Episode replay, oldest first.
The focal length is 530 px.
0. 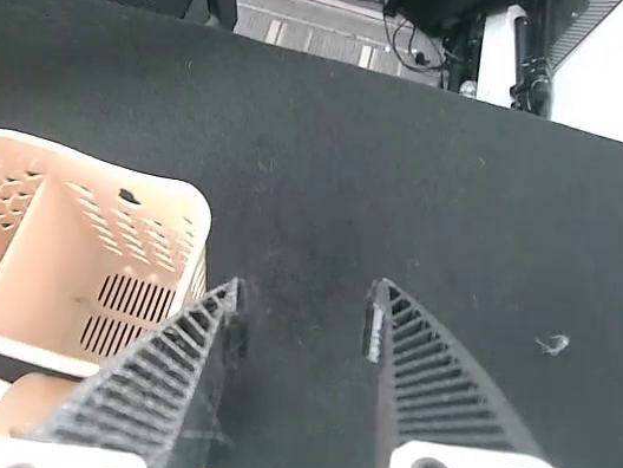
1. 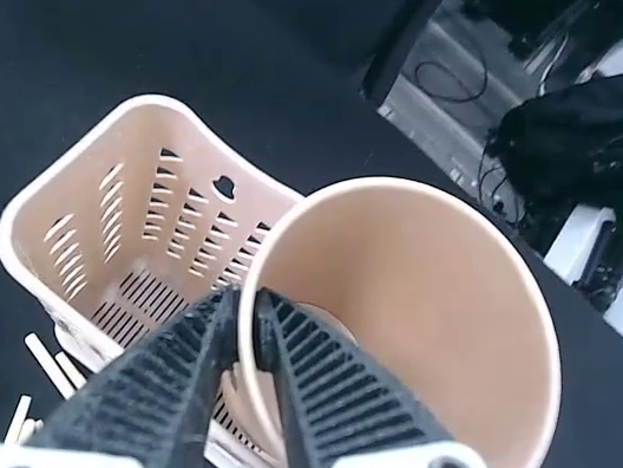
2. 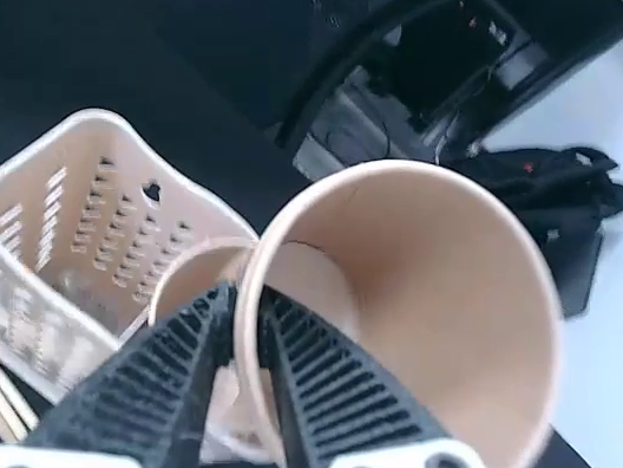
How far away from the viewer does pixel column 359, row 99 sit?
Approximately 137.2 cm.
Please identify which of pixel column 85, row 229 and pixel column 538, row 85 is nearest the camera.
Pixel column 85, row 229.
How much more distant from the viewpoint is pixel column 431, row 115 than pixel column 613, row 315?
Approximately 33.1 cm.
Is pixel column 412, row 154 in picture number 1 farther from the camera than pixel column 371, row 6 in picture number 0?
No.
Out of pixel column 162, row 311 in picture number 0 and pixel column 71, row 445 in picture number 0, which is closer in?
Pixel column 71, row 445 in picture number 0.
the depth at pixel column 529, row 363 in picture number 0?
Approximately 35.8 cm.
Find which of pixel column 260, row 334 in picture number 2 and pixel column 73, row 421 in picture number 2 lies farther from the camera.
Pixel column 260, row 334 in picture number 2.
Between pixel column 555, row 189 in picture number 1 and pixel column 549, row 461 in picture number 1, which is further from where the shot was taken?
Pixel column 555, row 189 in picture number 1.
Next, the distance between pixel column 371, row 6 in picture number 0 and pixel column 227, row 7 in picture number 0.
Approximately 55.5 cm.
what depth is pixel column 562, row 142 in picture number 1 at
Approximately 102.1 cm.
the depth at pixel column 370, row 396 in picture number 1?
Approximately 9.7 cm.
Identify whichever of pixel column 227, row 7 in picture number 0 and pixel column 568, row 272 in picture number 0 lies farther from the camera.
Pixel column 227, row 7 in picture number 0.
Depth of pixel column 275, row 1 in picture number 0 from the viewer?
Approximately 109.2 cm.
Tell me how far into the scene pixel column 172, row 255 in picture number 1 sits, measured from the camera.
Approximately 29.4 cm.
